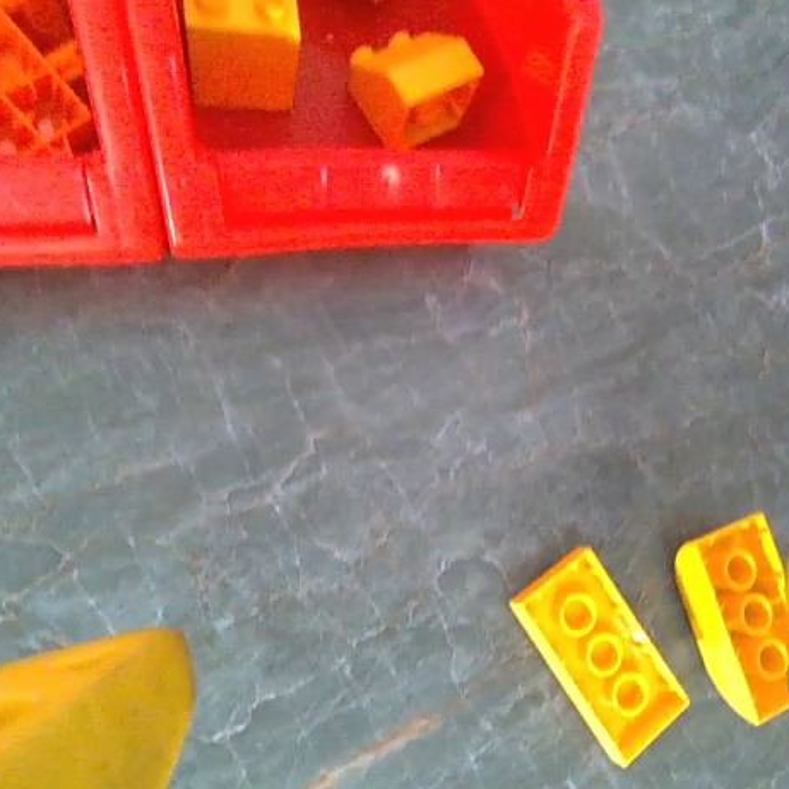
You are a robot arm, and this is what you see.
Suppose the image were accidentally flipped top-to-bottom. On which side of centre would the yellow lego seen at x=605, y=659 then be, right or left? right
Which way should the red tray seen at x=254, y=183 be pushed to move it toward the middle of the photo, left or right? right
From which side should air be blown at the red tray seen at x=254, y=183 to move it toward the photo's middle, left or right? left
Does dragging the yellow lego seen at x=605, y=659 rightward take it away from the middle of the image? yes
